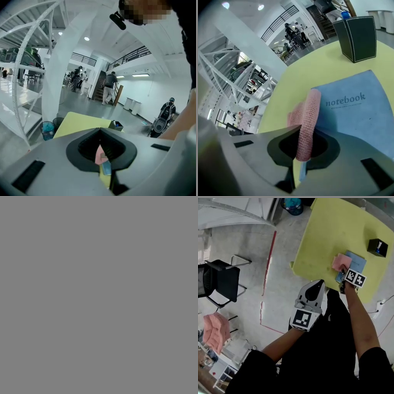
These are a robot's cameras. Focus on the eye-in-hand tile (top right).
- Estimate the distance between the camera and the pink knitted cloth near (x=307, y=119). Answer in a sentence.
- Looking through the camera, the pink knitted cloth near (x=307, y=119) is about 3.4 inches away.
- So which is further, the point at (x=318, y=45) or the point at (x=310, y=111)? Answer in a sentence.
- Looking at the point at (x=318, y=45) and the point at (x=310, y=111), the one further back is the point at (x=318, y=45).
- What's the distance to the point at (x=332, y=69) from the camera position? Answer in a sentence.
- The point at (x=332, y=69) has a depth from the camera of 5.5 inches.
- Quick one: the point at (x=276, y=114) nearer the lens than the point at (x=333, y=114)? (yes/no)
- No.
- closest to cam between the point at (x=304, y=120) and the point at (x=268, y=128)? Answer in a sentence.
- Looking at the point at (x=304, y=120) and the point at (x=268, y=128), the camera sits closer to the point at (x=304, y=120).
